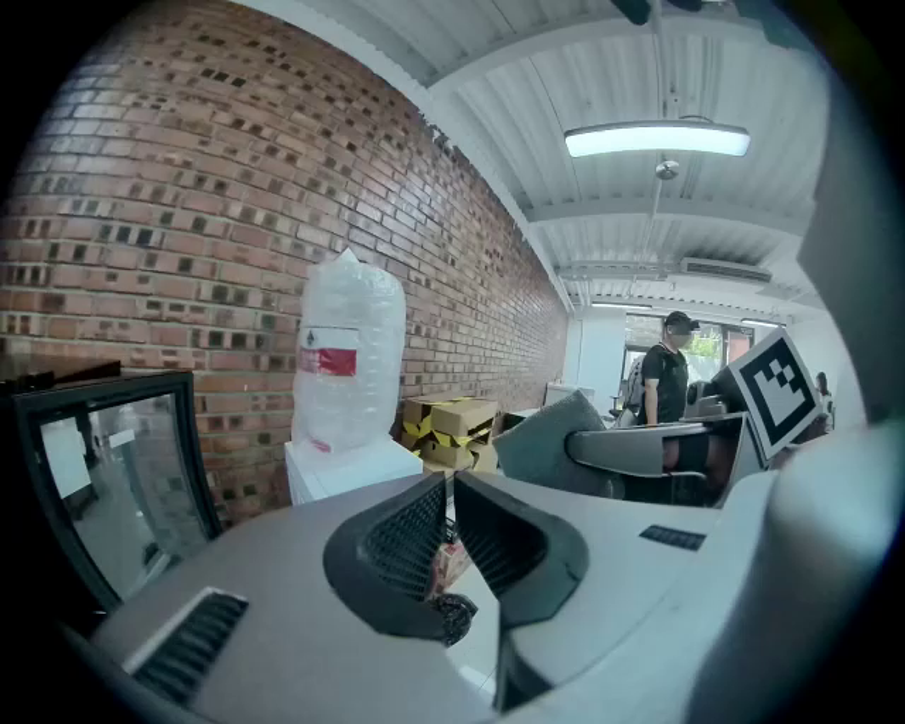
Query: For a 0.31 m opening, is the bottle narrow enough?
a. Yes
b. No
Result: a
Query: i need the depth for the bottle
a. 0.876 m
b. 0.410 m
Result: b
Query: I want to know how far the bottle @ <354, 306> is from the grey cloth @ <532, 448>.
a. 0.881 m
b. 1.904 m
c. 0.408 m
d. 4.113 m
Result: c
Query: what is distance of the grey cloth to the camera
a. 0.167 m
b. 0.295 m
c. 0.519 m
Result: a
